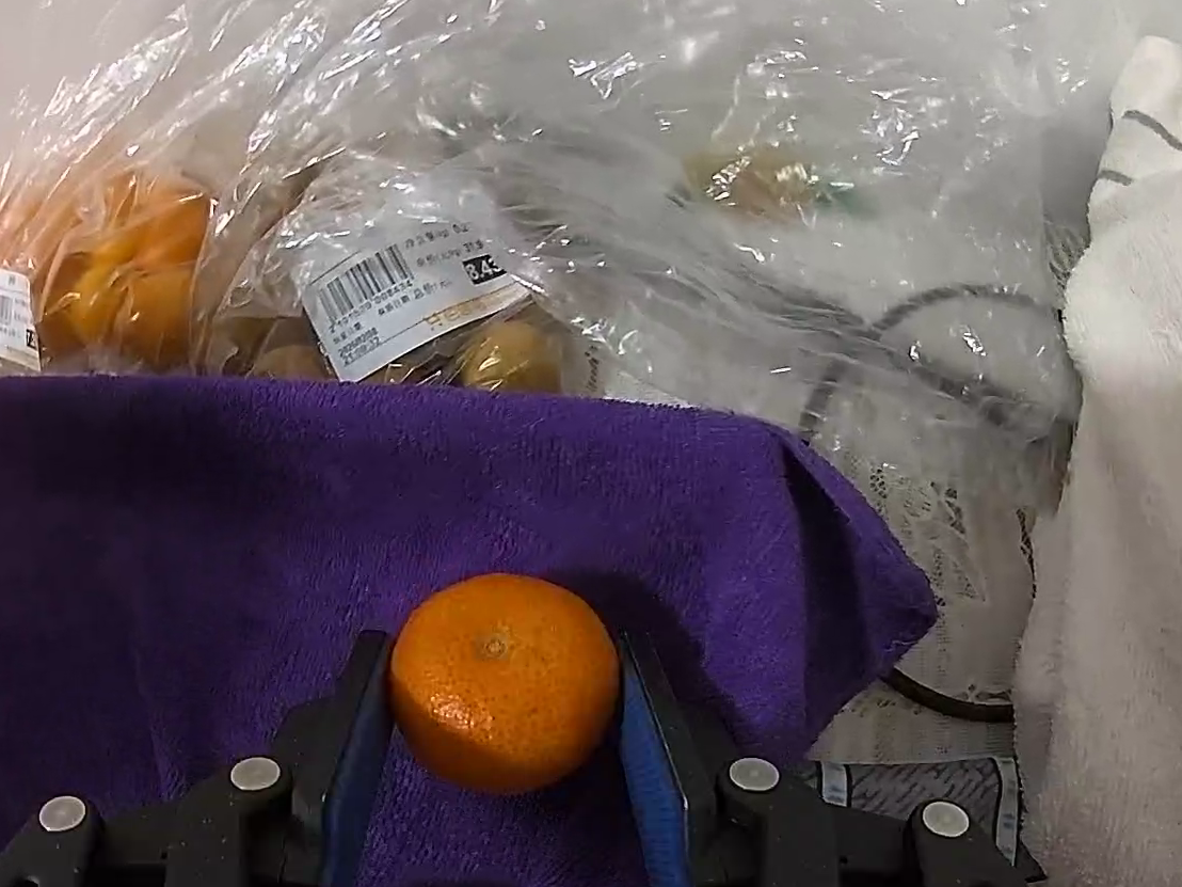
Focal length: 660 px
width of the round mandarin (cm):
3.7
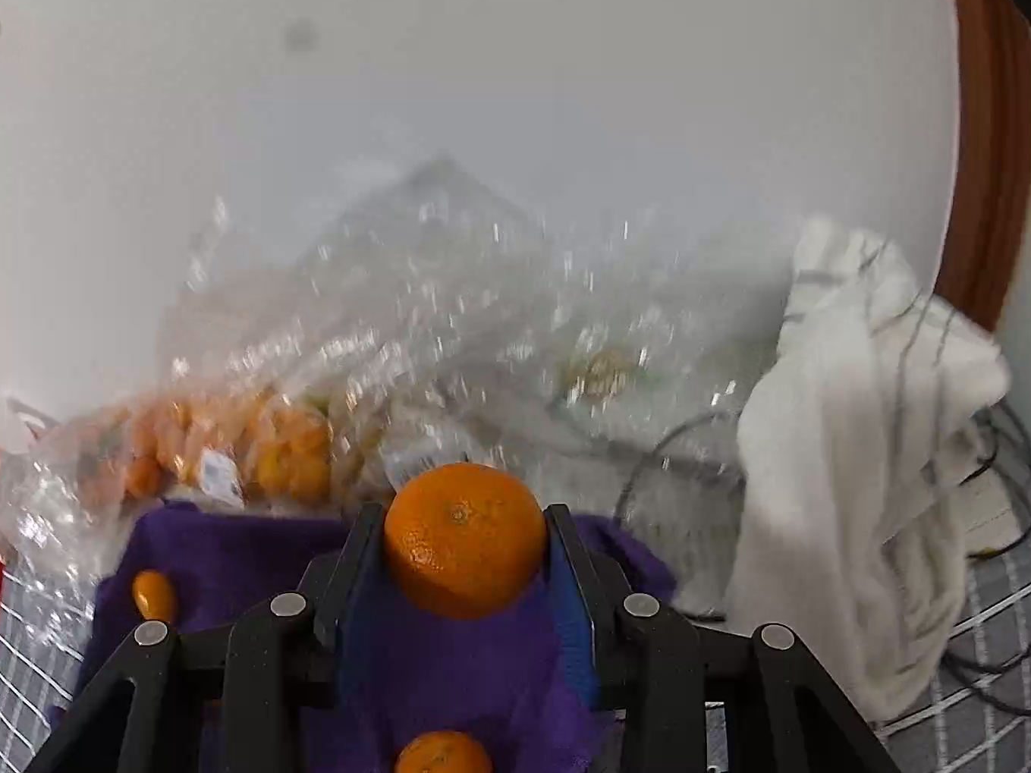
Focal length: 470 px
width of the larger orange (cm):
3.7
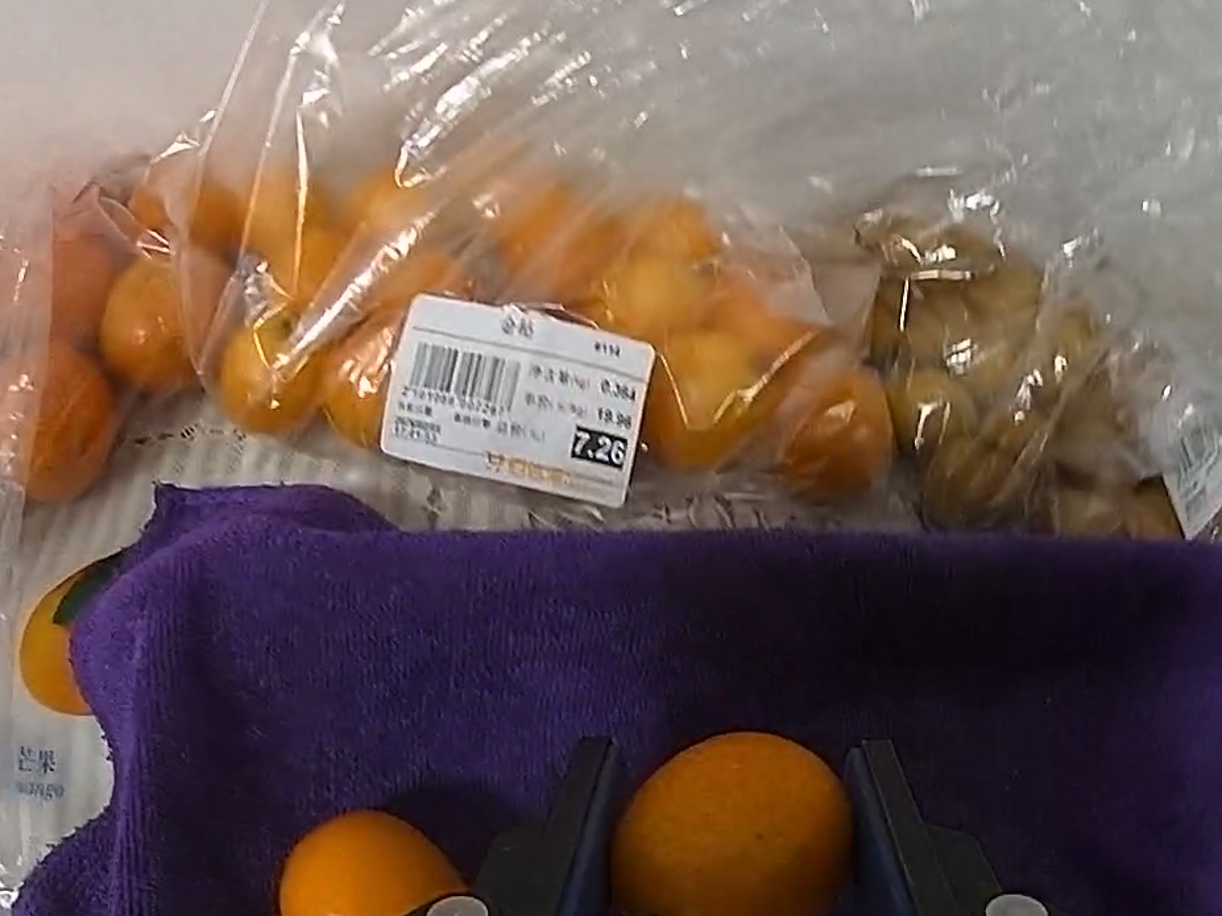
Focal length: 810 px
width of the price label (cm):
3.8
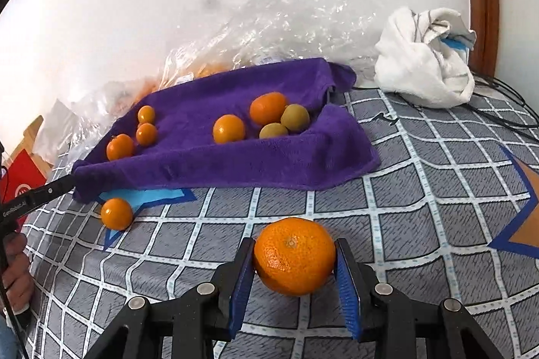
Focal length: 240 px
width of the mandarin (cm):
3.8
